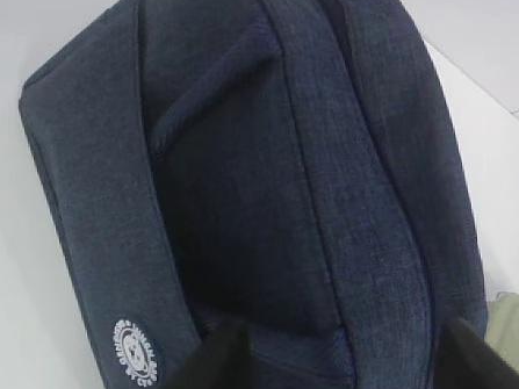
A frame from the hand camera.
I want to know the distance between the gripper fingertips and the lunch bag located at column 274, row 204. Measure in cm. Digits only.
=> 9.1
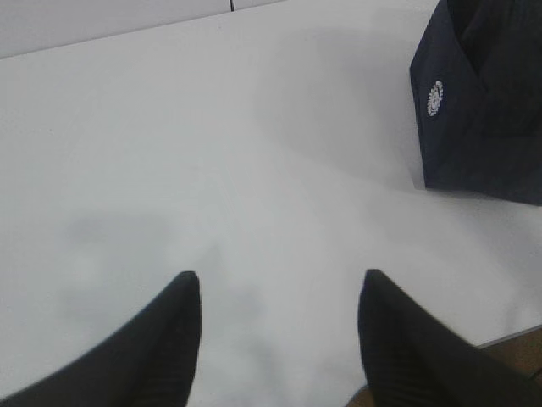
I want to know the distance between the gripper fingertips and the bag located at column 487, row 102. Measure in cm. Digits only.
=> 30.0
